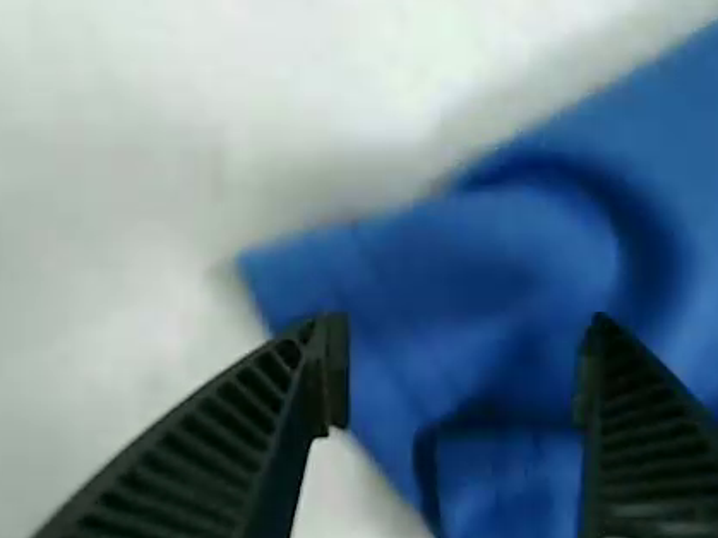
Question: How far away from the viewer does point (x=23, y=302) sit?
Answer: Roughly 16 centimetres.

